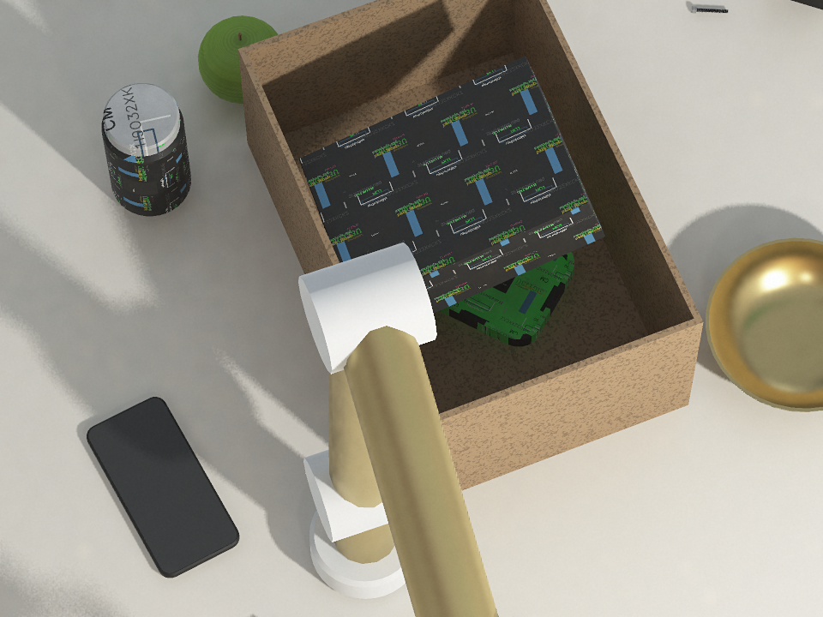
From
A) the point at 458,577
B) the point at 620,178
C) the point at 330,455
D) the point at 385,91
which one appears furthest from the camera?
the point at 385,91

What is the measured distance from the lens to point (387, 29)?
9.624 ft

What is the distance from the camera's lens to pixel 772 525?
287.2 centimetres

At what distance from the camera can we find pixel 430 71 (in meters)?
3.032

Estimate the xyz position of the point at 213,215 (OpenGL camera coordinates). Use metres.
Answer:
(-0.175, 0.082, -2.997)

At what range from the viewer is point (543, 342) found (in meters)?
2.941

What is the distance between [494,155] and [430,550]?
57.5cm

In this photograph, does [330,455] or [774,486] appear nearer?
[330,455]

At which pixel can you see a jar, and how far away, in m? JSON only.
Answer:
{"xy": [146, 149], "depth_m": 2.883}

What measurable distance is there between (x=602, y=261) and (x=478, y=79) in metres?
0.231

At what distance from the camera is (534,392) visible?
9.042ft

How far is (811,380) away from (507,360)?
0.860 feet

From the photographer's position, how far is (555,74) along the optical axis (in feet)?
9.616

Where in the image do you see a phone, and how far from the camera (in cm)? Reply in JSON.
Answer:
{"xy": [163, 487], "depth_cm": 287.9}

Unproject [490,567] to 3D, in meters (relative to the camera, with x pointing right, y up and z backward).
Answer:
(0.067, -0.218, -2.857)

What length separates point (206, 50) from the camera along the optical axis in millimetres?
2999

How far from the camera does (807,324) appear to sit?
2947 millimetres

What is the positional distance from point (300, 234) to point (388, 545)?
0.289 m

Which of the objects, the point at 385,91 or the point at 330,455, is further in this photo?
the point at 385,91
